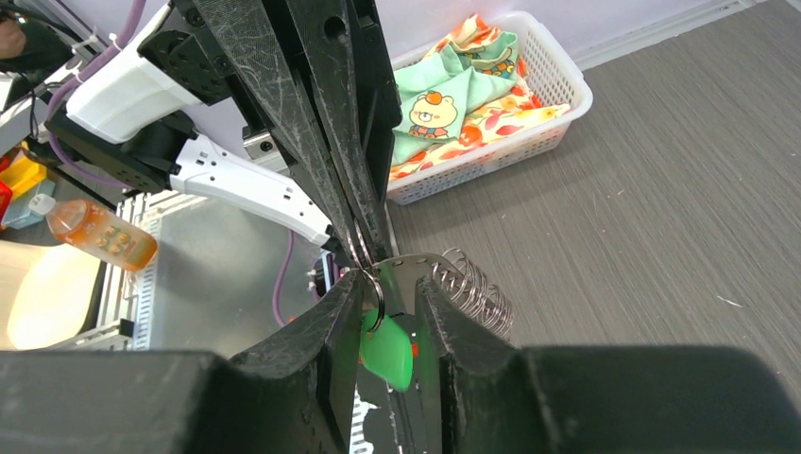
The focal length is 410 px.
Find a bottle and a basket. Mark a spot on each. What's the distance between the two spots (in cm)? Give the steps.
Bottle: pixel (84, 224), depth: about 66.3 cm
Basket: pixel (557, 84), depth: about 61.0 cm
Gap across the image: about 78.2 cm
Depth gap = 66.3 - 61.0 = 5.3 cm
Straight-line distance = sqrt(gap across the image^2 + depth gap^2) = sqrt(78.2^2 + 5.3^2) = 78.4 cm
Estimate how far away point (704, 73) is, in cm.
62.7
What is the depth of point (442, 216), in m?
0.646
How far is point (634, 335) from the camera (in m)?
0.495
